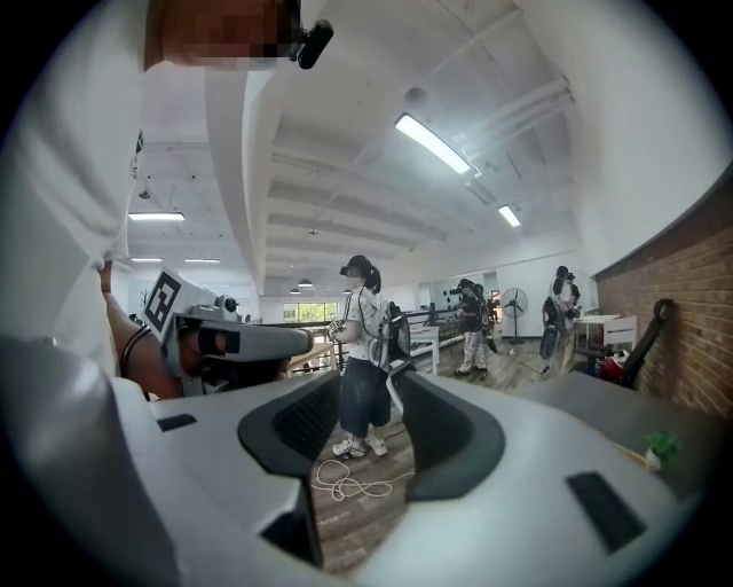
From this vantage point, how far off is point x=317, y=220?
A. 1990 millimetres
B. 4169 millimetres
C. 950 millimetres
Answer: B
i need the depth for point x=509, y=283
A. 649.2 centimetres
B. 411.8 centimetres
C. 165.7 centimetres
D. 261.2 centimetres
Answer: B
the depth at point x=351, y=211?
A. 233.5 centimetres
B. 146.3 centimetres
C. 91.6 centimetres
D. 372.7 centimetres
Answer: D
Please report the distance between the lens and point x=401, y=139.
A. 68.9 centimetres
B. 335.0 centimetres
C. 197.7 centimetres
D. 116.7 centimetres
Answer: C
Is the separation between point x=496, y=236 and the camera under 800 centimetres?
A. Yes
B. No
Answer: A
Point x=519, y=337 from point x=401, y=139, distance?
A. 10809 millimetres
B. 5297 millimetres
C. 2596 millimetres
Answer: B
